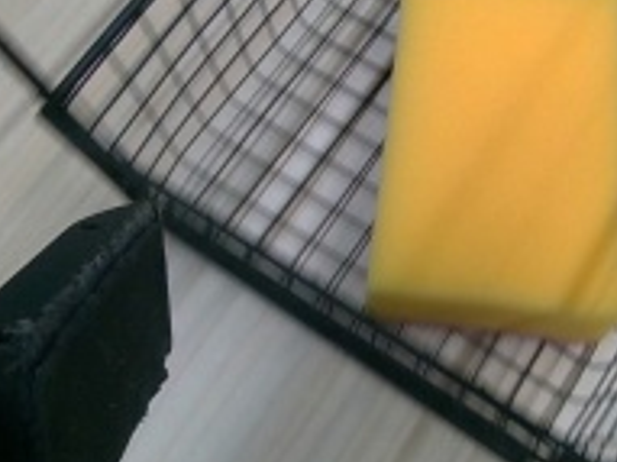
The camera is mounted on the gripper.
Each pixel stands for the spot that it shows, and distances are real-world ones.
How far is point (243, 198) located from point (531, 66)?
9.9 cm

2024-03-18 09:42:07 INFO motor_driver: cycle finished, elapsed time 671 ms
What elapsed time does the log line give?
The elapsed time is 671 ms.

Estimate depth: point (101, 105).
24.8 cm

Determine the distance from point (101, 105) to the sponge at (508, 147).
14.0 cm

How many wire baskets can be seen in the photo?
There is one wire basket.

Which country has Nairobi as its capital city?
Nairobi is the capital of Kenya.

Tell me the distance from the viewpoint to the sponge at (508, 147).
19.5 cm

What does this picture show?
It shows a yellow, sponge-like block in a black wire basket on a pale surface, with a dark gripper finger at the left edge.

